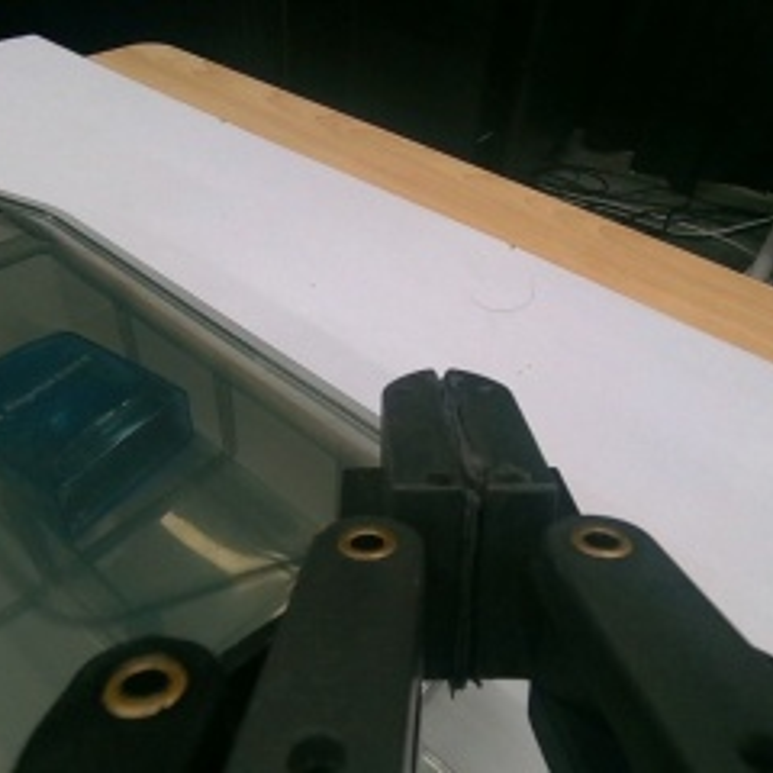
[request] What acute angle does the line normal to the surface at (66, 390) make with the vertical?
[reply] 15°
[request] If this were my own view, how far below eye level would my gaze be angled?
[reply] 43°
